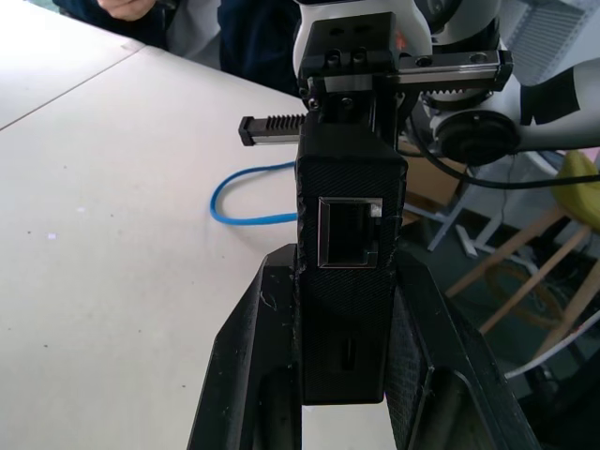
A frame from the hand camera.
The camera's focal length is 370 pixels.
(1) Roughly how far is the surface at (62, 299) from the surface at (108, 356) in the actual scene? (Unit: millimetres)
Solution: 52 millimetres
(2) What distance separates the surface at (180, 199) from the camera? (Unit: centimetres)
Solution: 35 centimetres
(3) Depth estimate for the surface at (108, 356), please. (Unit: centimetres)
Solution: 21 centimetres
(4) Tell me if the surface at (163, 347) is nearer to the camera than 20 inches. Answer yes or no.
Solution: yes
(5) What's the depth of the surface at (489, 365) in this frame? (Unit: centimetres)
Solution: 6 centimetres
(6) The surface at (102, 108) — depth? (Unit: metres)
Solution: 0.44 metres
